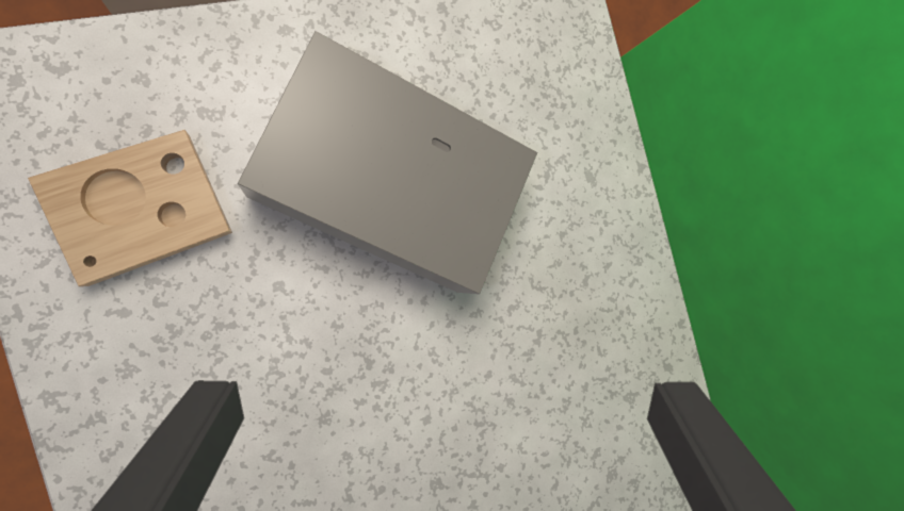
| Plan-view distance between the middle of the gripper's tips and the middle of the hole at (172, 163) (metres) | 0.152 |
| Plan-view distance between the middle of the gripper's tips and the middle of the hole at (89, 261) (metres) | 0.162 |
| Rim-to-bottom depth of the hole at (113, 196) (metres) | 0.008 |
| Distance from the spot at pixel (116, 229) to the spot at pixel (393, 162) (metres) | 0.185 |
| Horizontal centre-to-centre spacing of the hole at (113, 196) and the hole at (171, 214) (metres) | 0.036 |
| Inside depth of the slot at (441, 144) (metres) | 0.004 |
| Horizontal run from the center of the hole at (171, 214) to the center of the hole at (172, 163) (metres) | 0.034 |
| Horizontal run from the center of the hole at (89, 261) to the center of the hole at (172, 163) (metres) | 0.081 |
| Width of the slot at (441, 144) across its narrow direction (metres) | 0.006 |
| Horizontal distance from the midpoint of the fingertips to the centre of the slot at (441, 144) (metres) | 0.134 |
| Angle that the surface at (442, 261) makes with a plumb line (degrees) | 90 |
